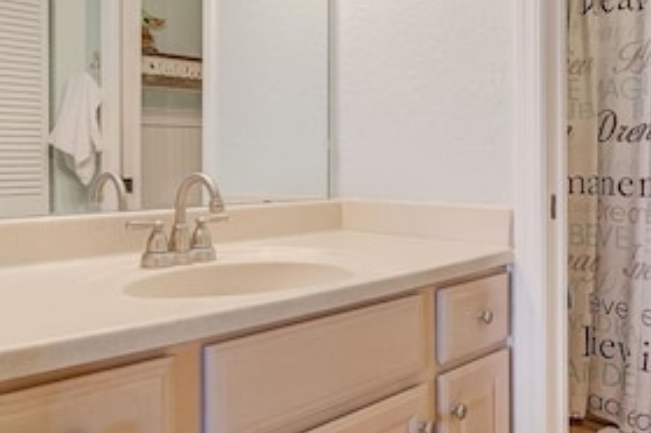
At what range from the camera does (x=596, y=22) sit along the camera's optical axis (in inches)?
96.8

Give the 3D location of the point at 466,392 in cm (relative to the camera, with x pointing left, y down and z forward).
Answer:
(-29, 35, 134)

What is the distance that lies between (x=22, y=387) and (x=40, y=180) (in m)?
0.73

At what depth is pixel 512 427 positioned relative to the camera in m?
1.50

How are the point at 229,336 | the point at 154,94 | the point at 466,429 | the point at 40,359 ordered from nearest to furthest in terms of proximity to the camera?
the point at 40,359
the point at 229,336
the point at 466,429
the point at 154,94

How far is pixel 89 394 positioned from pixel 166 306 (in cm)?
18

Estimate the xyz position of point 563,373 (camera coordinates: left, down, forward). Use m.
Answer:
(-0.55, 0.36, 1.52)

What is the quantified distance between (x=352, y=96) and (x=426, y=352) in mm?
804

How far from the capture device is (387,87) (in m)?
1.71

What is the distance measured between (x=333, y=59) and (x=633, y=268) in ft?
4.82

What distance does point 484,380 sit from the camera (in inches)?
54.9

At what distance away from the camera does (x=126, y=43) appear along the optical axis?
5.01 feet

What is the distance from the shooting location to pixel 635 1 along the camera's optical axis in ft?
7.72

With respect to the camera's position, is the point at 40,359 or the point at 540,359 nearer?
the point at 40,359

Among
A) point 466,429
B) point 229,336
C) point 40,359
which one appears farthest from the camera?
point 466,429

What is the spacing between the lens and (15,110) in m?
1.35

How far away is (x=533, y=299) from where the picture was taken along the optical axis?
1449mm

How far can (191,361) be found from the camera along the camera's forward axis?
906mm

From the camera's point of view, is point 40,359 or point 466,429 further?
point 466,429

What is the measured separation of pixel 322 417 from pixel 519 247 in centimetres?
63

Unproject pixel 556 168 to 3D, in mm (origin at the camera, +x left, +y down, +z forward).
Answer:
(-531, -111, 1466)

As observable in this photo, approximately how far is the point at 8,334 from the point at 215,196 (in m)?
0.74

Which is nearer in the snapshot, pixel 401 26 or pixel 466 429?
pixel 466 429
